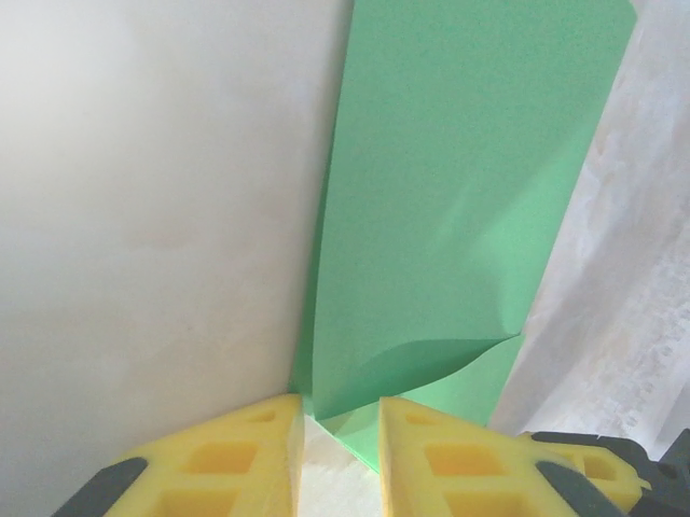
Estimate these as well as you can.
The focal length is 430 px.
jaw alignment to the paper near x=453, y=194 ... right: 3 cm, then up: 4 cm
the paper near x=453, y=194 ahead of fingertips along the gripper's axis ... 3 cm
